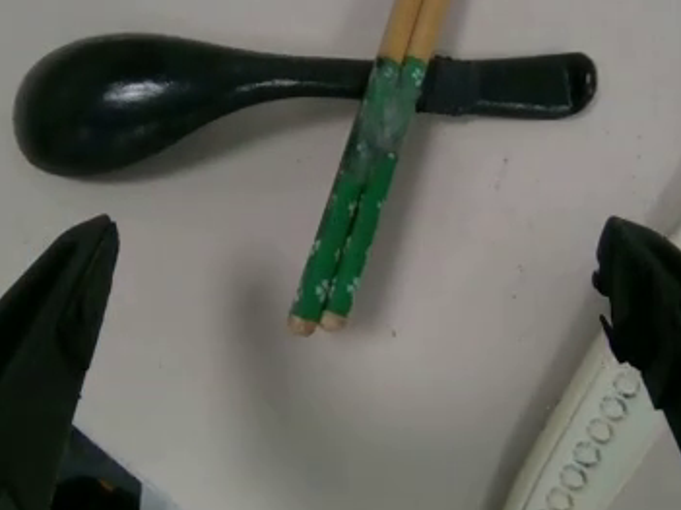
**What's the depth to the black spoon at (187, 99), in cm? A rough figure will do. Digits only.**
17

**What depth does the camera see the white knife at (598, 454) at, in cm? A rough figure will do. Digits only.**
17

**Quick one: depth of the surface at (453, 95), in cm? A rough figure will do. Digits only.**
18

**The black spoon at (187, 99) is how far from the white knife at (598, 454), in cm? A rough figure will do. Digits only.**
14

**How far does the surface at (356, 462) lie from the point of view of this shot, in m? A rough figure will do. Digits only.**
0.18

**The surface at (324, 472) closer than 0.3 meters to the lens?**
yes

